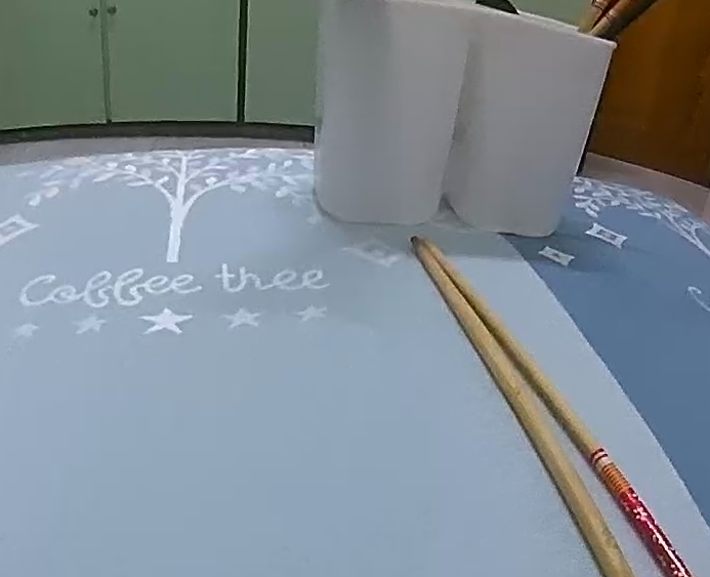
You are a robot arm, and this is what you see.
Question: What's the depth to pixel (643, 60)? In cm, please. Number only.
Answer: 246.2

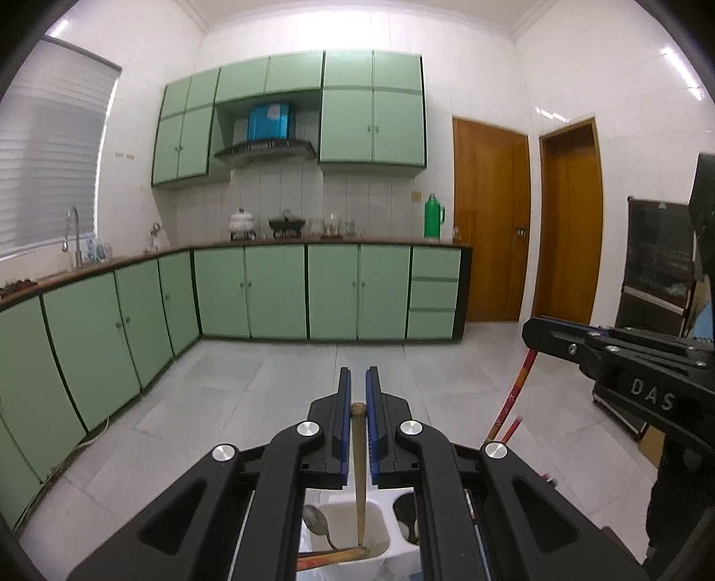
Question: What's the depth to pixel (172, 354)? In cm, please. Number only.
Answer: 157.5

